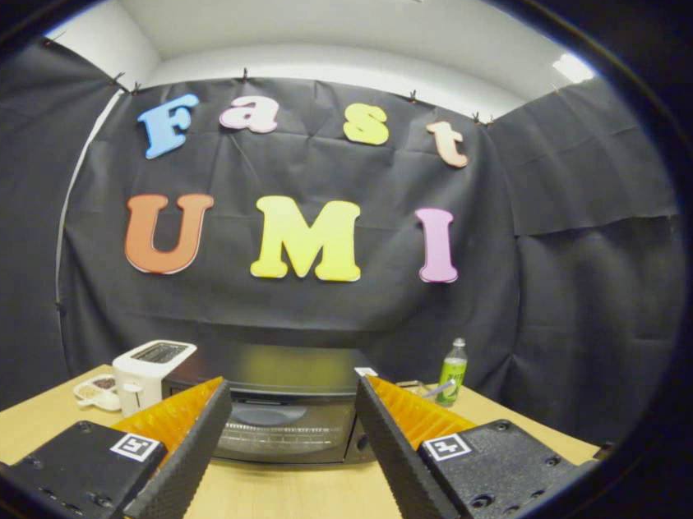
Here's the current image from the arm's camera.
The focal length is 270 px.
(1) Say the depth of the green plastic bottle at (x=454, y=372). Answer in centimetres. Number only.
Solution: 54.2
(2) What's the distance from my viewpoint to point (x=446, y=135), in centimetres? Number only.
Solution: 110.8
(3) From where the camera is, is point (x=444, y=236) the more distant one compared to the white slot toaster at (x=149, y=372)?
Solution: yes
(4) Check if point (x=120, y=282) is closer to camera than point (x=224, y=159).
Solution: yes
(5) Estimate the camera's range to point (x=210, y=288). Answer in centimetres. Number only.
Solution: 71.1
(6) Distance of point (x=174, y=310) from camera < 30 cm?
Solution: no
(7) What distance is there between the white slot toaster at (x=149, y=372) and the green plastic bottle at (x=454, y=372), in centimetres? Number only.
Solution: 62.0
